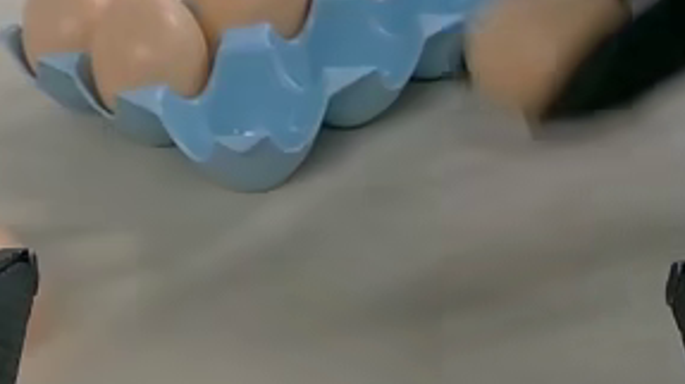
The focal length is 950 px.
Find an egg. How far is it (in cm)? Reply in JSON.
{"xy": [149, 39], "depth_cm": 30.4}
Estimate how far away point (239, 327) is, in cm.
24.2
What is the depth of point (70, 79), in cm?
32.9
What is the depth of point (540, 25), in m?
0.261
